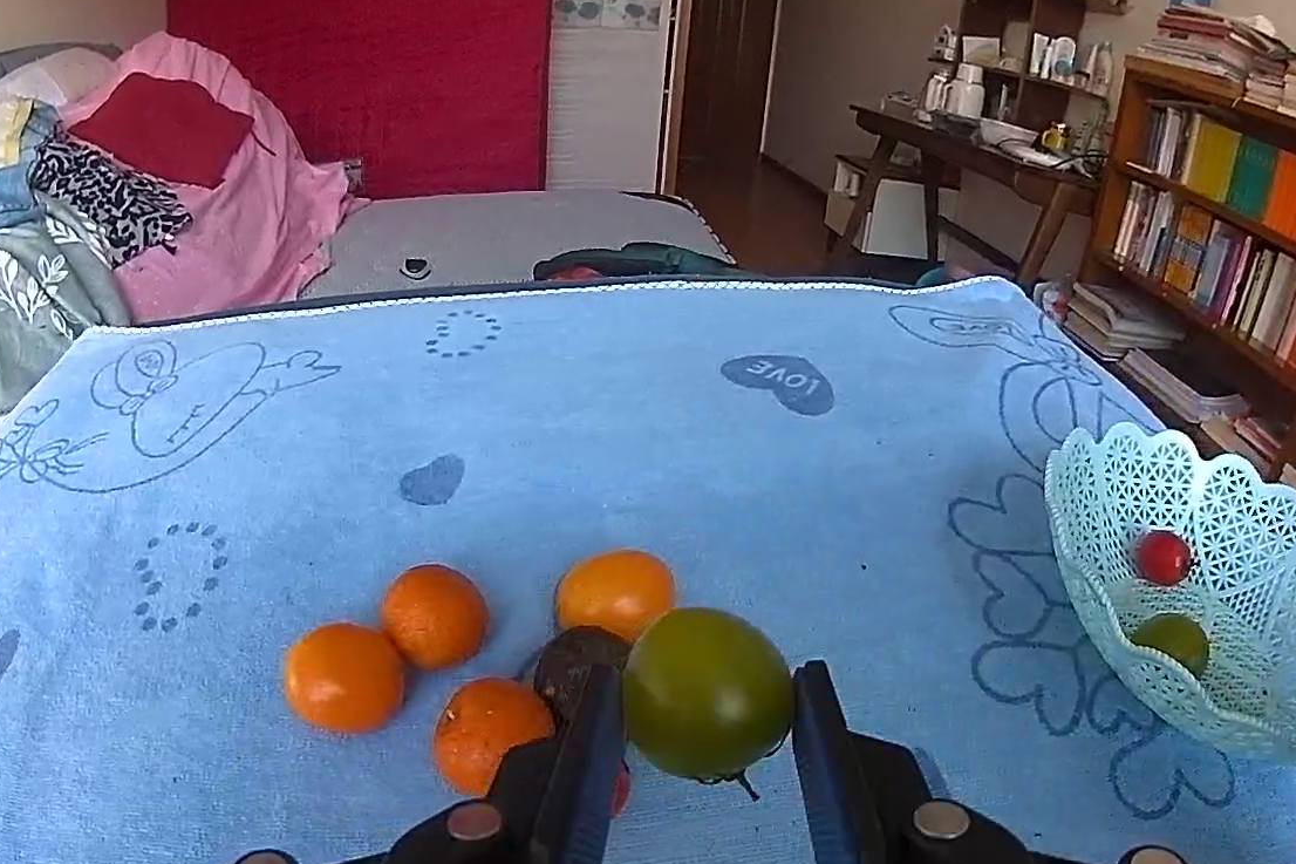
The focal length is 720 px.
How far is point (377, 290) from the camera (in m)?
1.365
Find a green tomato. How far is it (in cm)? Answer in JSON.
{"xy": [704, 686], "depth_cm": 11.2}
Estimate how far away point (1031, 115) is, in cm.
194.7
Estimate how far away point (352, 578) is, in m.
0.268
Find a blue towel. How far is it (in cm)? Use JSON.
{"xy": [184, 458], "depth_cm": 30.3}
